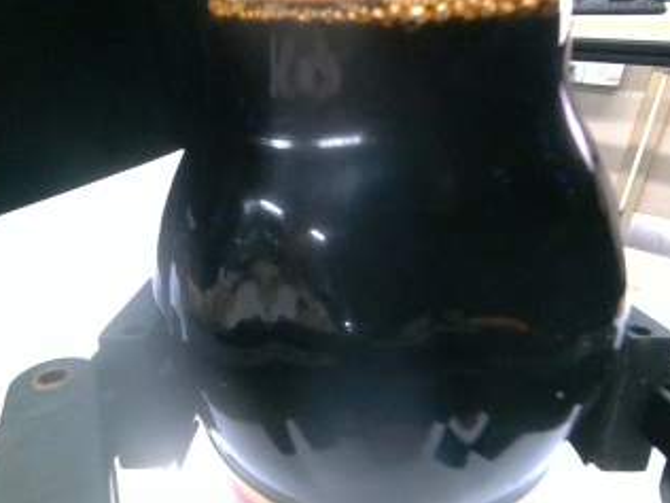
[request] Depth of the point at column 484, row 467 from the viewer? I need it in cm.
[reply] 6.6 centimeters
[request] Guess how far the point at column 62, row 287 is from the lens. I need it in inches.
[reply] 14.5 inches
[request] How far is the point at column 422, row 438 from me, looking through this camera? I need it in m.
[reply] 0.061 meters
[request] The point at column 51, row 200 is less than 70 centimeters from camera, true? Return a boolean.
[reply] True
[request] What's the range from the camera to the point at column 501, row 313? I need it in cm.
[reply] 5.6 centimeters
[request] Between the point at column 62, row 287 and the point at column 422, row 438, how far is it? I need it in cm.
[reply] 38.8 centimeters
